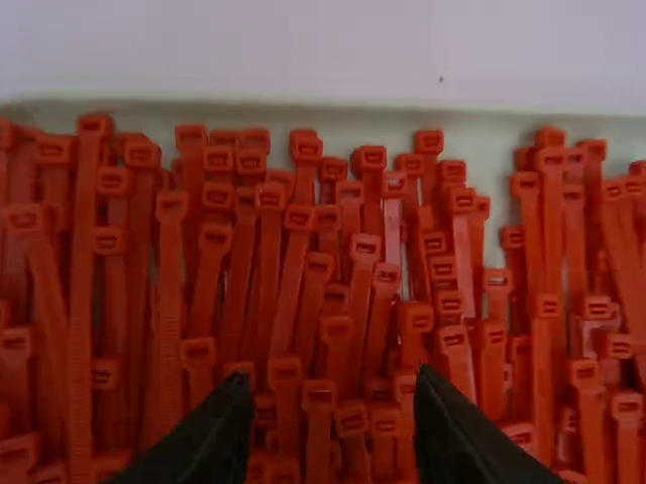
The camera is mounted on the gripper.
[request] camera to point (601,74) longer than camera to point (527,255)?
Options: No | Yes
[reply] Yes
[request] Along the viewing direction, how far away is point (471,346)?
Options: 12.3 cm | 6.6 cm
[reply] 12.3 cm
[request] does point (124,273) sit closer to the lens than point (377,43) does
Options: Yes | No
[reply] Yes
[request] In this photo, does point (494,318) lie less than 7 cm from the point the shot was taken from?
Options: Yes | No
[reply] No
